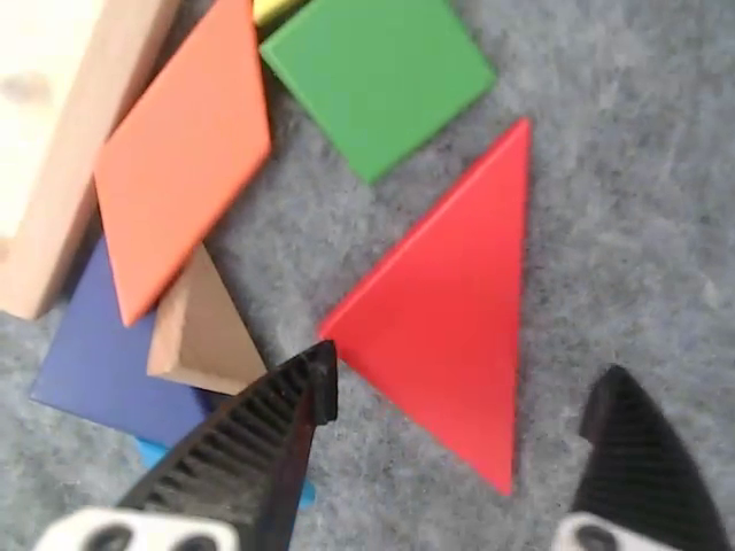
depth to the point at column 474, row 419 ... 13.4 cm
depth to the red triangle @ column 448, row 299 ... 12.4 cm
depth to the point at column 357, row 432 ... 14.0 cm
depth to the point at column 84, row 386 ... 12.3 cm
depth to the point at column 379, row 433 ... 14.0 cm
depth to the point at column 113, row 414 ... 12.4 cm
